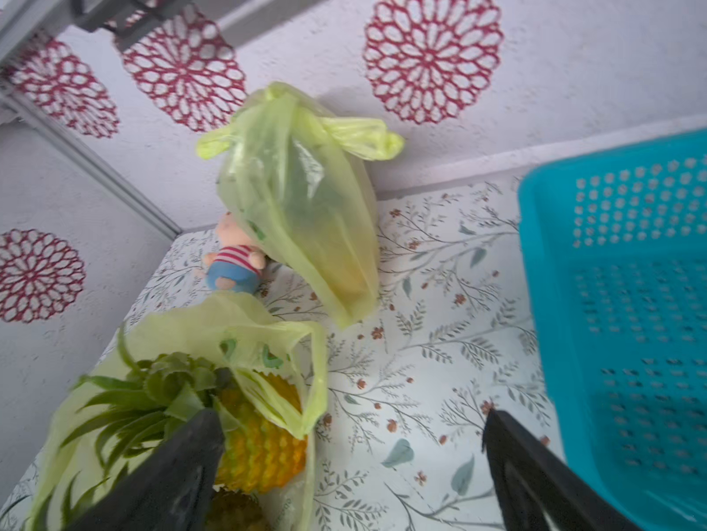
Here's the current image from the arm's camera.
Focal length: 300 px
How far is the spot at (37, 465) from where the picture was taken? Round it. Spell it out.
Fifty-two centimetres.
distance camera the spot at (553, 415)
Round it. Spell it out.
Twenty-seven centimetres.
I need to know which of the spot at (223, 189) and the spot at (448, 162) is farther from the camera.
The spot at (448, 162).
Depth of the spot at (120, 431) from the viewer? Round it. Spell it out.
Twenty centimetres.
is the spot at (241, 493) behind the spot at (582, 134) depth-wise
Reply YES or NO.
NO.
